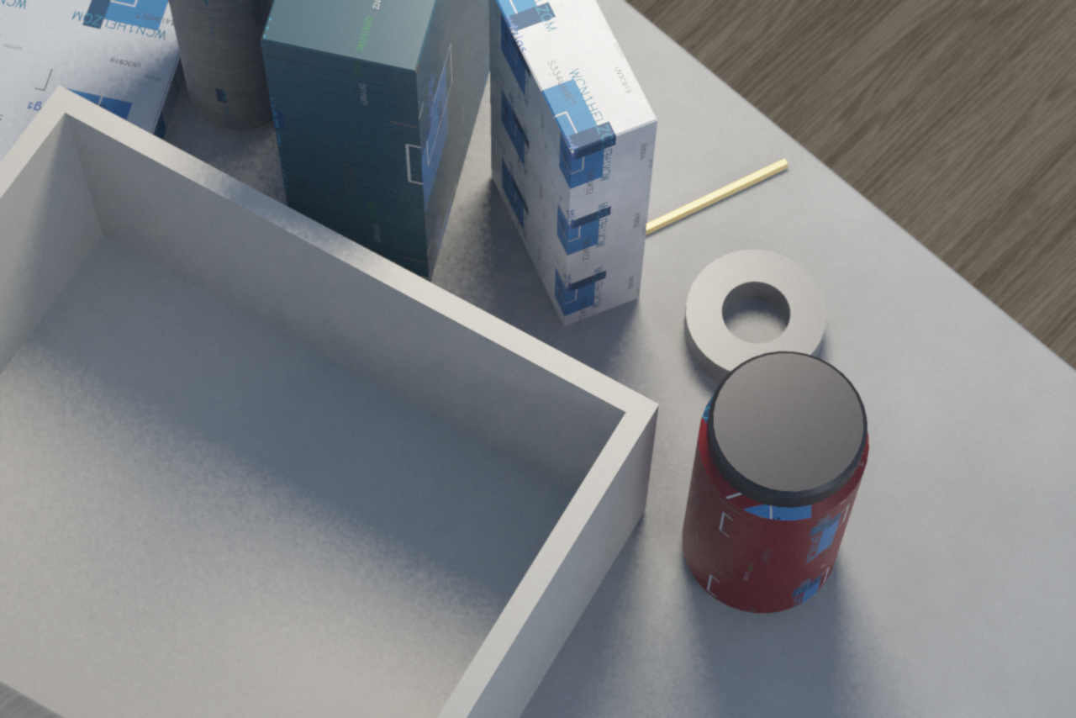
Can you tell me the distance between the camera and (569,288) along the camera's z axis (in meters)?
1.217

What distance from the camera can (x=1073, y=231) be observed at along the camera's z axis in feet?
7.604

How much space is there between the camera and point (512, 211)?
1.268 m

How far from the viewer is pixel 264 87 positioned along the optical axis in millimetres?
1262

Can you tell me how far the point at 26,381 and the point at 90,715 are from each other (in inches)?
6.49

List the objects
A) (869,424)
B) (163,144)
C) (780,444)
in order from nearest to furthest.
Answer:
(780,444) < (163,144) < (869,424)

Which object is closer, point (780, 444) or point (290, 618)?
point (780, 444)

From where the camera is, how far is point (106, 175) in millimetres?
1198

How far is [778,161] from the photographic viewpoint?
1285 millimetres

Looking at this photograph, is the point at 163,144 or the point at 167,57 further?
the point at 167,57

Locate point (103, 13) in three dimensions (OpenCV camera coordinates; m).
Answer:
(-0.211, -0.168, 1.297)

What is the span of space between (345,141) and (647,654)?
0.263m

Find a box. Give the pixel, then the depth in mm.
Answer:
(571, 150), 1099 mm

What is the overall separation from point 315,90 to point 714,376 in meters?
0.246

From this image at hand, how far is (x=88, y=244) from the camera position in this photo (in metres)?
1.257

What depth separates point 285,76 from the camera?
1.108m

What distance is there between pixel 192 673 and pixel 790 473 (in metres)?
0.291

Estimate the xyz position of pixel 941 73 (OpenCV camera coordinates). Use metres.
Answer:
(0.360, -0.255, 2.382)
